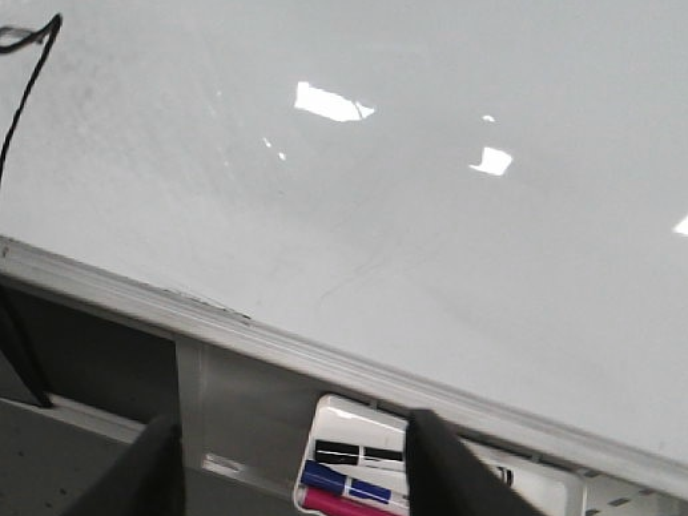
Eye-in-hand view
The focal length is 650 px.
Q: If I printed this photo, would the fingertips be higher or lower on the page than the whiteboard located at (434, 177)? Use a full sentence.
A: In the photo, the fingertips appear lower than the whiteboard located at (434, 177).
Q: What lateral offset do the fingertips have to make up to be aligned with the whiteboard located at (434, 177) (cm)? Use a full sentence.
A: The horizontal offset in the image from the tool tip to the whiteboard located at (434, 177) is 6.8 centimetres to the right.
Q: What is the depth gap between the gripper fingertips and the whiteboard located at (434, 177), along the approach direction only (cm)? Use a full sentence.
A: Only counting the approach direction, the whiteboard located at (434, 177) is forward of the fingertip plane by 19.9 centimetres.
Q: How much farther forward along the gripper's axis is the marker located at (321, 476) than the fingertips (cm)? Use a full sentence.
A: Along the gripper's pointing direction, the marker located at (321, 476) lies ahead of the fingertips by 28.0 centimetres.
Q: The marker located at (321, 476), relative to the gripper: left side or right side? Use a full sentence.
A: The marker located at (321, 476) is positioned to the gripper's right.
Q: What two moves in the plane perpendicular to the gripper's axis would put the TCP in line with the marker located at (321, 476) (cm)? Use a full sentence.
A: The in-plane displacement from the gripper axis to the marker located at (321, 476) amounts to 2.3 centimetres to the right and 21.6 centimetres down.
